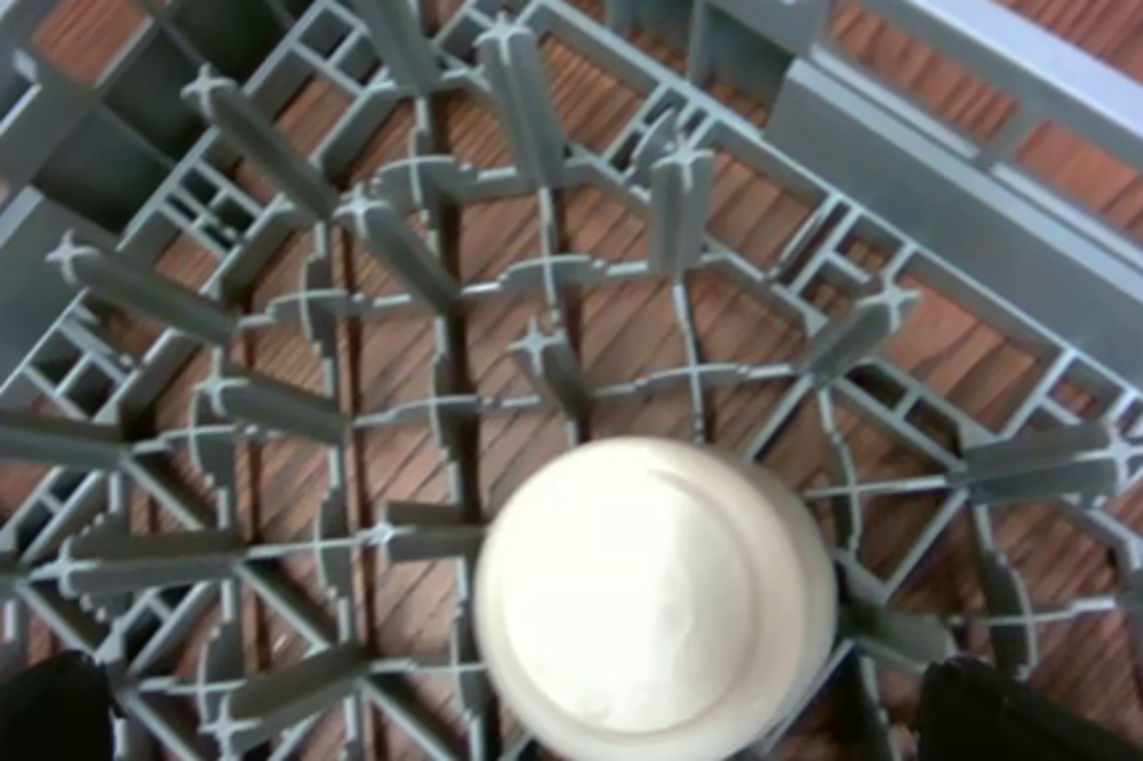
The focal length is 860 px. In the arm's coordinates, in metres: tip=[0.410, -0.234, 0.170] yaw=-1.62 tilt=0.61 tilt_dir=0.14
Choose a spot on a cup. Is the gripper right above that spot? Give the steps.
Cup: at (653, 608)
Going straight down, the gripper lands at: (548, 649)
Gap right in the picture ≈ 0.017 m
Gap up in the picture ≈ 0.007 m
Picture right, in the arm's axes = (cos(yaw), sin(yaw)) = (cos(-1.62), sin(-1.62)) = (-0.049, -0.999)
Picture up, in the arm's axes = (-sin(yaw), cos(yaw)) = (0.999, -0.049)
Move = gap right × picture right + gap up × picture up = 0.017 × (-0.049, -0.999) + 0.007 × (0.999, -0.049) = (0.006, -0.017) m
New position = tip + move = (0.410, -0.234) + (0.006, -0.017) = (0.416, -0.251) m
Length of the move = √(0.006² + (-0.017)²) = 0.018 m
Lined up (within 0.02 m)? 0.018 < 0.02, so yes
